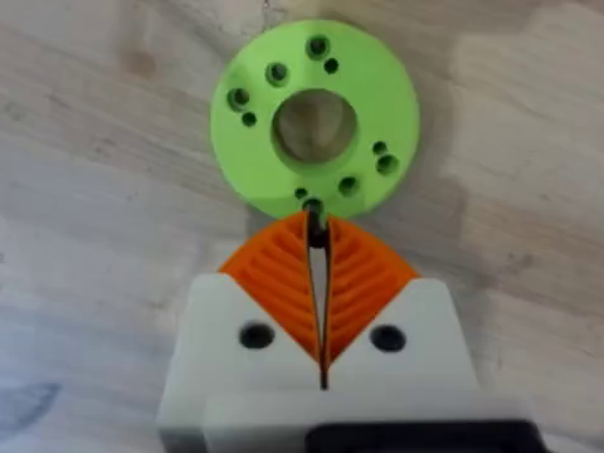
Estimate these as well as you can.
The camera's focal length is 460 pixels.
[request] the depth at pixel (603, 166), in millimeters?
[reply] Its depth is about 226 mm.
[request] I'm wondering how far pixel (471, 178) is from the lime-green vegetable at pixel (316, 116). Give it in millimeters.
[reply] approx 84 mm
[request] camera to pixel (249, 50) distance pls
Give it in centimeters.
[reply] 19.7 cm or so.
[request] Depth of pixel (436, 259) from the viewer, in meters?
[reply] Around 0.250 m.
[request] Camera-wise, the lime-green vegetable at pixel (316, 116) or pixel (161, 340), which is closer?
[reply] The nearer one is the lime-green vegetable at pixel (316, 116).
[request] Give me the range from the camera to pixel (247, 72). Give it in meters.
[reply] About 0.199 m.
